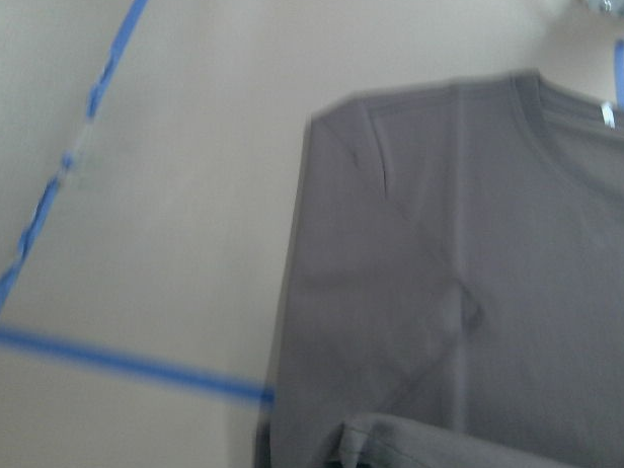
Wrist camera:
Q: Depth to the point at [382, 234], please. (Unit: centimetres)
A: About 31.4 cm from the camera.
Q: Say the depth of the point at [66, 334]. (Unit: centimetres)
A: It's about 26.3 cm away.
Q: What's farther from the viewpoint: the point at [399, 78] or the point at [282, 223]?
A: The point at [399, 78] is farther.
Q: How far does the point at [185, 380] lie from the point of view of this shot, in centimetres?
A: The depth is 26.2 cm.
Q: What's the distance to the point at [374, 235] from the camera position, in centimetres?
A: It's 31.3 cm away.
